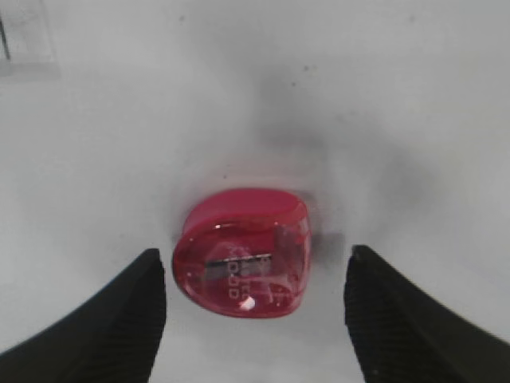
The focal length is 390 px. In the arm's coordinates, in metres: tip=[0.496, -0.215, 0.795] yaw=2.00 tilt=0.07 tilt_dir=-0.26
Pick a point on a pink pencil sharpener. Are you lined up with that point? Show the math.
Pink pencil sharpener: at (240, 253)
Where the gripper would land: (252, 258)
Error right in the image ≈ -0.004 m
Error up in the image ≈ 0.008 m
Image right, in the arm's axes = (cos(yaw), sin(yaw)) = (cos(2.00), sin(2.00)) = (-0.416, 0.909)
Image up, in the arm's axes = (-sin(yaw), cos(yaw)) = (-0.909, -0.416)
Move = error right · image right + error up · image up = -0.004 · (-0.416, 0.909) + 0.008 · (-0.909, -0.416) = (-0.006, -0.007) m
New position = tip + move = (0.496, -0.215) + (-0.006, -0.007) = (0.490, -0.222) m
Length of the move = √((-0.006)² + (-0.007)²) = 0.009 m
Lined up (within 0.02 m)? 0.009 < 0.02, so yes
